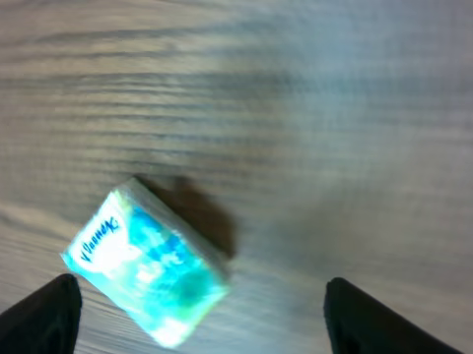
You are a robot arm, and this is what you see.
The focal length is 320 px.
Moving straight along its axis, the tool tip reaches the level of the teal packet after 1.9 inches.
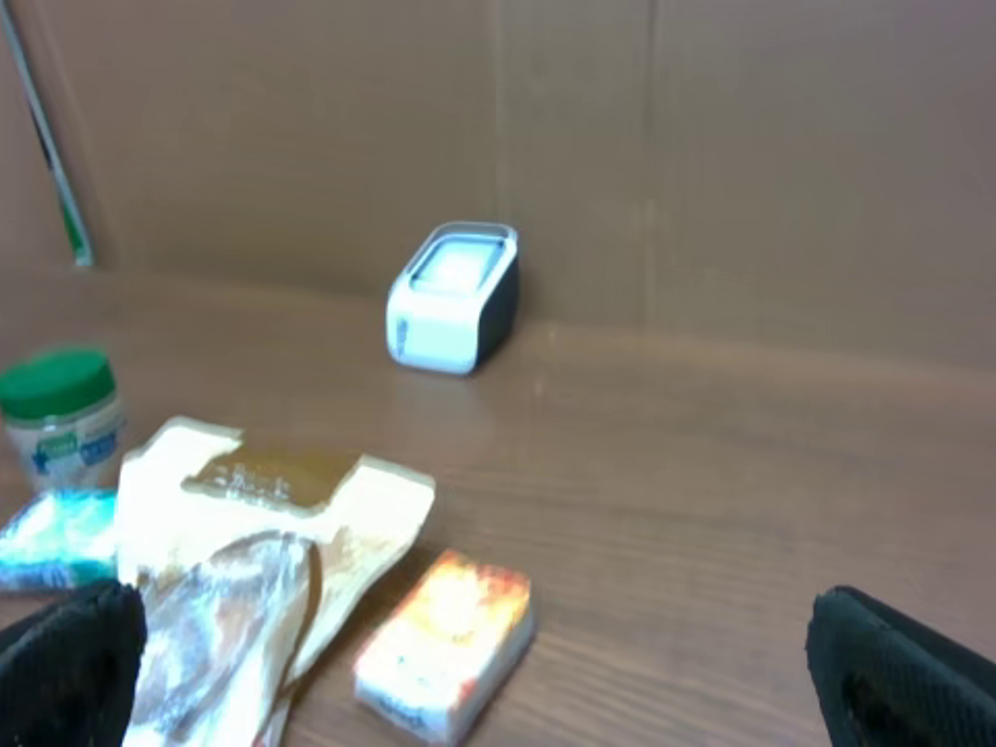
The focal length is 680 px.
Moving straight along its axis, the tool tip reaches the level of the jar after 11.3 inches.
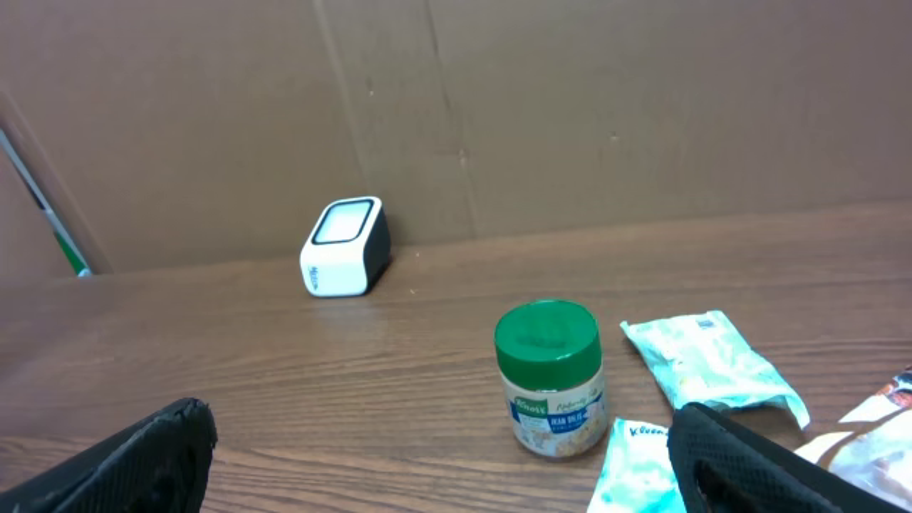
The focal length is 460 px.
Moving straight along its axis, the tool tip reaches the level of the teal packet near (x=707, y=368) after 7.0 inches.
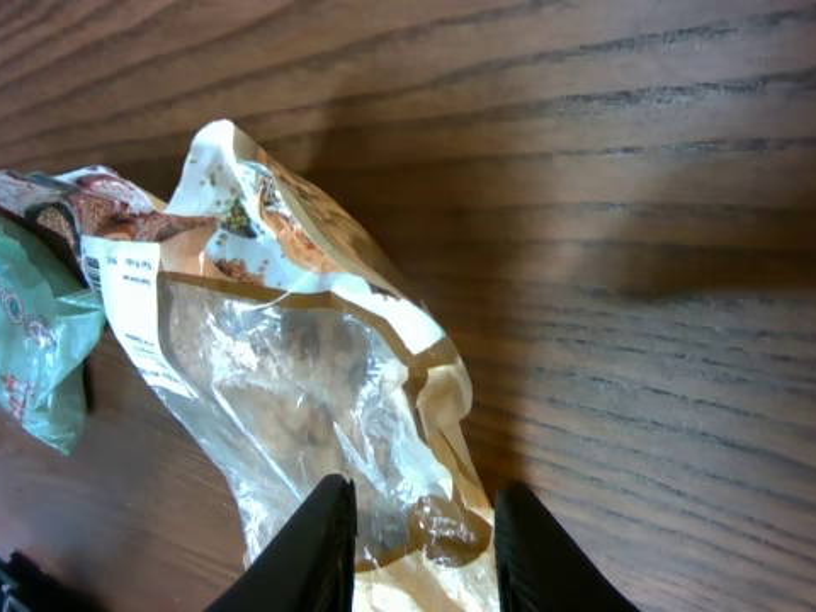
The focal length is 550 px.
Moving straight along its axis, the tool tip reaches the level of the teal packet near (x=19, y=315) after 4.7 inches.
